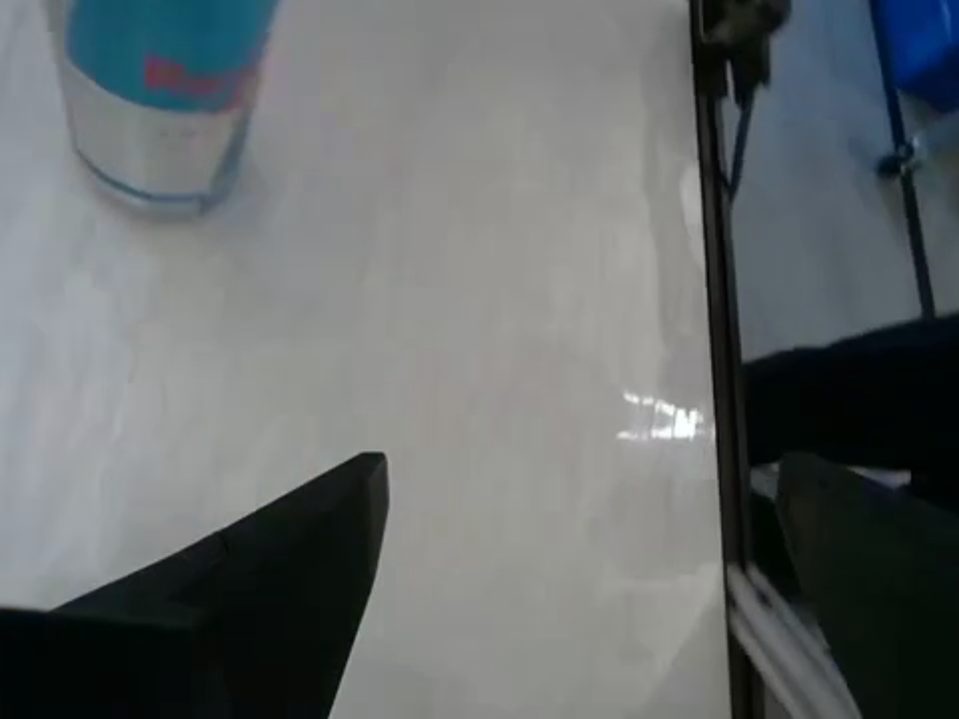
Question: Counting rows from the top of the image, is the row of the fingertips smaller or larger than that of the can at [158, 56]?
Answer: larger

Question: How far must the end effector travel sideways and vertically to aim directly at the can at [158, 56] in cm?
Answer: 9.6 to the left, then 7.3 up

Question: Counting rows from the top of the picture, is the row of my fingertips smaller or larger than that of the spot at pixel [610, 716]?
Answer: smaller

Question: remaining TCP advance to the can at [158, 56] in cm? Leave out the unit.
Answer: 7.2

